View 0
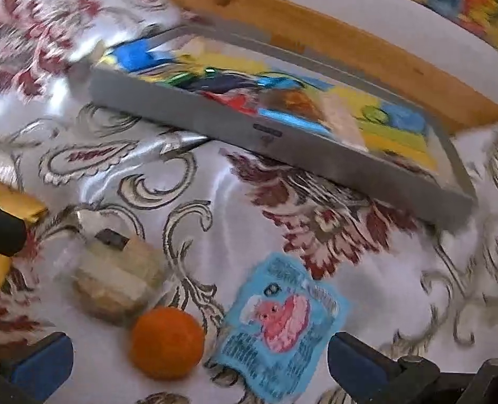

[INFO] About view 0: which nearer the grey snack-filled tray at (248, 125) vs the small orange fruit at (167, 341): the small orange fruit
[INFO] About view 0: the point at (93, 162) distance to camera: 259 millimetres
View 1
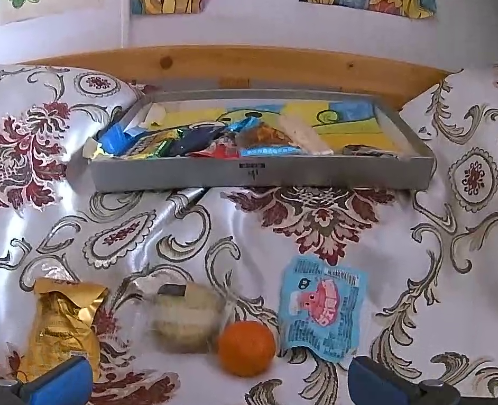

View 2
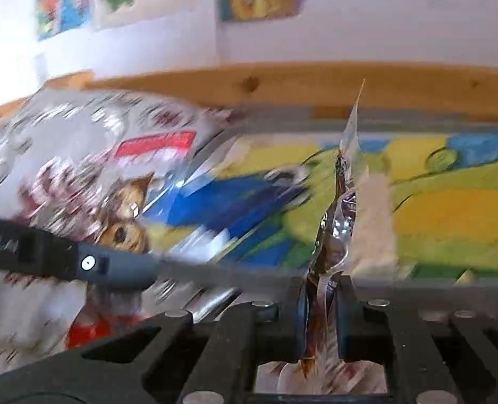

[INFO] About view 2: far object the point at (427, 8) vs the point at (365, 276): the point at (427, 8)
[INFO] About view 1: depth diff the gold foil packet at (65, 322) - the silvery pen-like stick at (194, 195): -125 millimetres
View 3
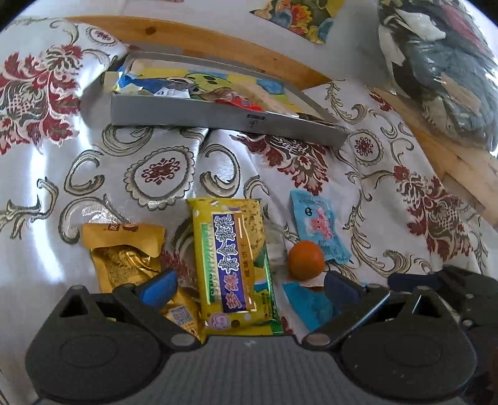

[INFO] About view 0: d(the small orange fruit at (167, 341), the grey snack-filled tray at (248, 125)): 186 millimetres
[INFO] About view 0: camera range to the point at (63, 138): 305 millimetres
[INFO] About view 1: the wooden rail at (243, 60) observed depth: 589 millimetres
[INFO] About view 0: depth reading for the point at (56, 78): 337 millimetres
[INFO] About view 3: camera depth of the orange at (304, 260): 193 millimetres
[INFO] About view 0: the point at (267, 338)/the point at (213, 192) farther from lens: the point at (213, 192)
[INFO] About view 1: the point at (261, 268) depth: 313 millimetres
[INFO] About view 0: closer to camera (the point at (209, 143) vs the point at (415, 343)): the point at (415, 343)
